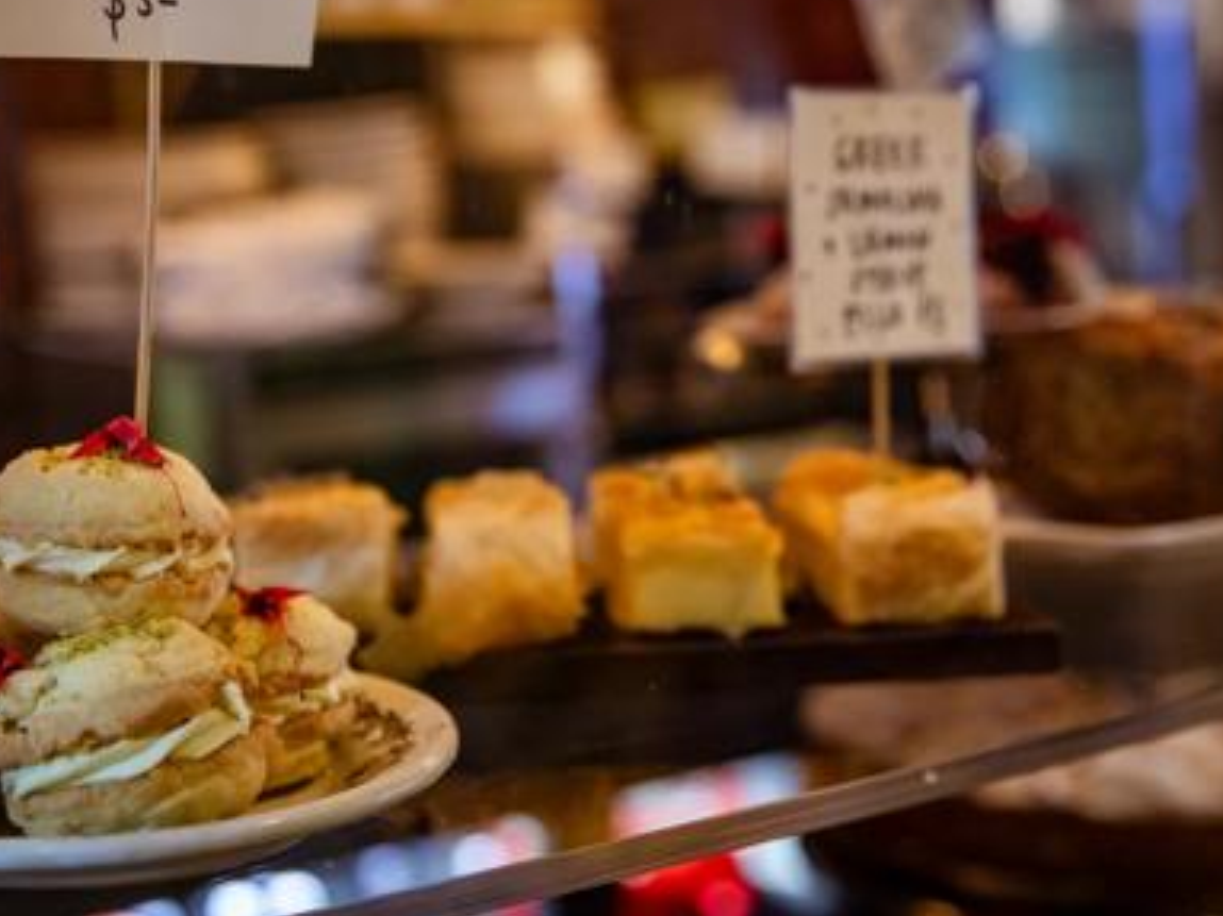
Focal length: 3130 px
1. The yellow cake slice @ x=892, y=537 — how wide is it in reality? Use cm. Tell me briefly.
The width of the yellow cake slice @ x=892, y=537 is 5.0 centimetres.
2. Please tell me how long the yellow cake slice @ x=892, y=537 is. Use cm. Use a full sentence.
The physical length of the yellow cake slice @ x=892, y=537 comes to roughly 7.2 centimetres.
3. Given the white ceramic plate @ x=116, y=844 and the yellow cake slice @ x=892, y=537, return the one closer to the camera. Use a full sentence.
Comparing the white ceramic plate @ x=116, y=844 and the yellow cake slice @ x=892, y=537, the smaller distance from the camera belongs to the white ceramic plate.
4. Say the depth of the sign holder stick @ x=148, y=247. Use cm. Use a full sentence.
The estimated depth of the sign holder stick @ x=148, y=247 from the camera is 80.9 centimetres.
